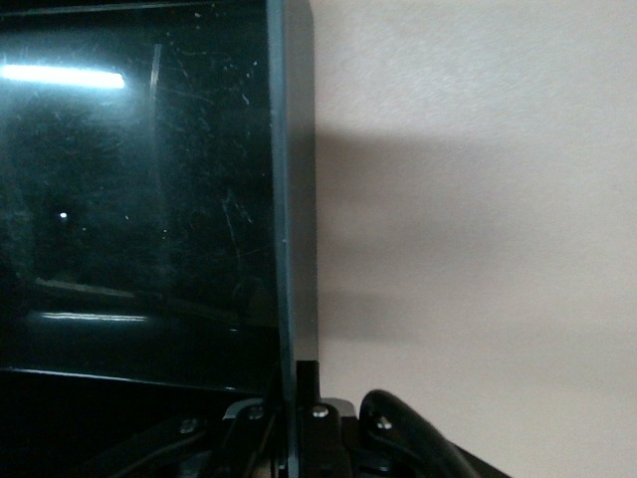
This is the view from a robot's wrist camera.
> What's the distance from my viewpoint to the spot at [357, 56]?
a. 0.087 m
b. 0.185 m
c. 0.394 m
b
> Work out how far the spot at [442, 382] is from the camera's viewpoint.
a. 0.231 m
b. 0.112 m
a
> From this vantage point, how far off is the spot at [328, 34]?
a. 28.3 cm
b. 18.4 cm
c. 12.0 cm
b
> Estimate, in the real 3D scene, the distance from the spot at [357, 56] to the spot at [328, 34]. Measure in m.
0.017 m
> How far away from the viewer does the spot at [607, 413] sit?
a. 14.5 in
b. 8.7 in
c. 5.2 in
b
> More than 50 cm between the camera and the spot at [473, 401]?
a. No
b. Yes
a
